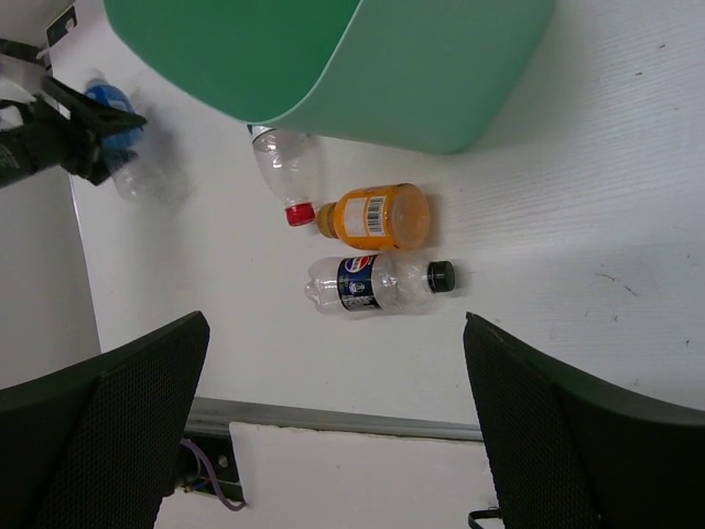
[request] Tell me the sideways offset of the orange-bodied bottle relative to the end effector. Report lengths in mm.
[reply] right by 35
[request] the dark label near (x=356, y=292) less than 200 millimeters from the end effector fingertips
Write 1 for yes and 0 for no.
[reply] 0
[request] Distance the end effector must still advance to come level with the orange-bodied bottle (mm)? Number only.
[reply] 199
